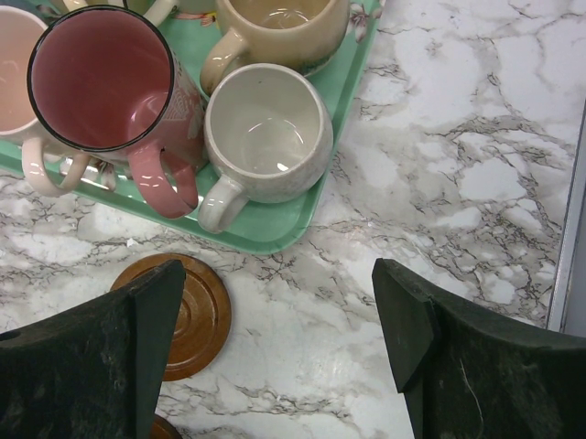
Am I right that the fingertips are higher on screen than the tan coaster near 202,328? Yes
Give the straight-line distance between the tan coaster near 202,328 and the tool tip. 0.191 meters
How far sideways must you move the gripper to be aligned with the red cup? Left by 0.127 meters
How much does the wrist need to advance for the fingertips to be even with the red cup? 0.166 meters
